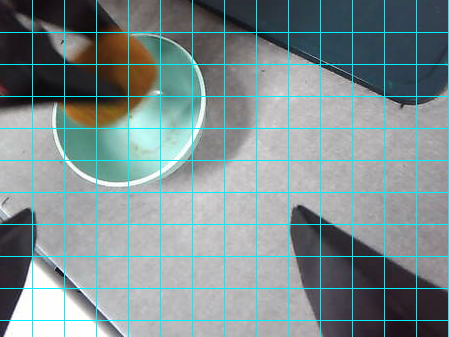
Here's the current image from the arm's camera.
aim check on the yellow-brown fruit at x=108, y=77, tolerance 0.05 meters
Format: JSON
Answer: {"result": true}
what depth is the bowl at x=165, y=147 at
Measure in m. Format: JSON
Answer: {"result_m": 0.362}
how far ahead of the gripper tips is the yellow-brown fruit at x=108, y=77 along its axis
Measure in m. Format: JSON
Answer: {"result_m": 0.149}
